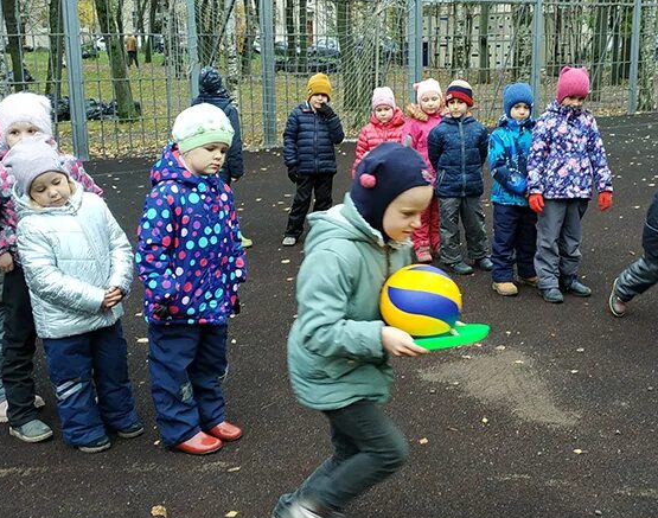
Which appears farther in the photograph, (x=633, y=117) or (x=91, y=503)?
(x=633, y=117)

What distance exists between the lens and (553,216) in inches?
260

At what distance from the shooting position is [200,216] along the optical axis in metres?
4.19

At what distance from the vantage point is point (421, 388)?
203 inches

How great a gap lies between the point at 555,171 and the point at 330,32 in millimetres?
9939

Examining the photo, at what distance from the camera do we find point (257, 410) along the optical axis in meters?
4.91

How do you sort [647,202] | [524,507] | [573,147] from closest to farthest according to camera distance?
1. [524,507]
2. [573,147]
3. [647,202]

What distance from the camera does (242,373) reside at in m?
5.46

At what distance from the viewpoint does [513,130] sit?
22.2 ft

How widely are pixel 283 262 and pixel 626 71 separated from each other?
1455 centimetres

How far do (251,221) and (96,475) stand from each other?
582 centimetres

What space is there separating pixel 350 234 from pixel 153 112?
39.4 ft

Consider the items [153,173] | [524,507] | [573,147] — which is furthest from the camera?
[573,147]

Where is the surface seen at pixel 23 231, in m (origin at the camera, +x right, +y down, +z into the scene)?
(-1.47, -0.13, 4.15)

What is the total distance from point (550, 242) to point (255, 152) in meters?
8.75

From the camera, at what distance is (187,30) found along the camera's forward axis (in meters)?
13.4

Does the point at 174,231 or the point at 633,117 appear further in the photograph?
the point at 633,117

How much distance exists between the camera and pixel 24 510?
12.9ft

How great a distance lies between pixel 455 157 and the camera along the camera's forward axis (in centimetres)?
731

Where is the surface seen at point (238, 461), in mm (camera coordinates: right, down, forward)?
(-448, 1009, 4313)

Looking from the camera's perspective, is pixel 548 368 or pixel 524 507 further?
pixel 548 368

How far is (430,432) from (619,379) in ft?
4.58

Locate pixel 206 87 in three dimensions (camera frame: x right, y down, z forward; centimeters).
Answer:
(-116, -164, 807)
